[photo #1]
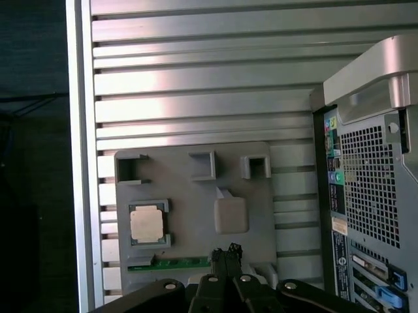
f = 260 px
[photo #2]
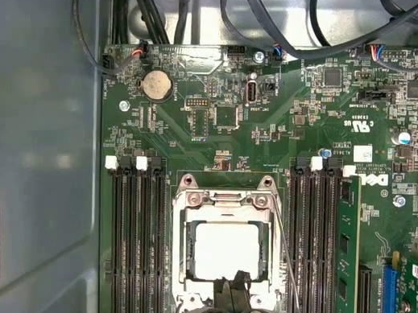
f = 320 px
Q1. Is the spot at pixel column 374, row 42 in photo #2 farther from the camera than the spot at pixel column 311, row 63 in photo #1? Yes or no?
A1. no

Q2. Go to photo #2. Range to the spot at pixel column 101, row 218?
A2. about 228 mm

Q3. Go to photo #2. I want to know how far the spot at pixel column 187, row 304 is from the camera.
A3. about 220 mm

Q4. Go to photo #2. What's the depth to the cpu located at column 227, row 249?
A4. about 218 mm

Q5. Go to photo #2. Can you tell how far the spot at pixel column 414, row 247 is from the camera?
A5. about 199 mm

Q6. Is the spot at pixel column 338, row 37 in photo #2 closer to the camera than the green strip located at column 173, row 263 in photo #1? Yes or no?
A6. yes

